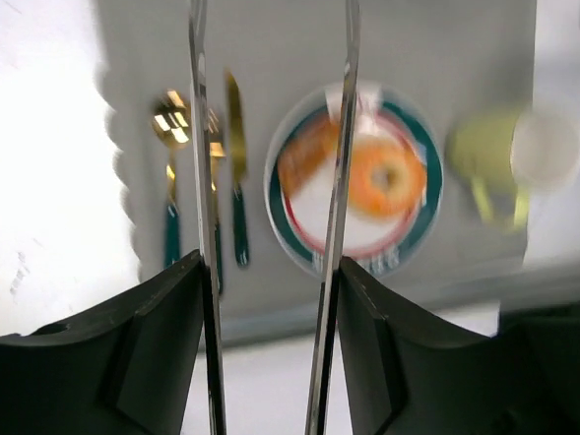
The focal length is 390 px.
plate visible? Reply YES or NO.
YES.
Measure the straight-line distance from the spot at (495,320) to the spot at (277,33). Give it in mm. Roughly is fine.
Roughly 439 millimeters.
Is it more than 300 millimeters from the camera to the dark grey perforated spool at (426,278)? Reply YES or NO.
Not in the image.
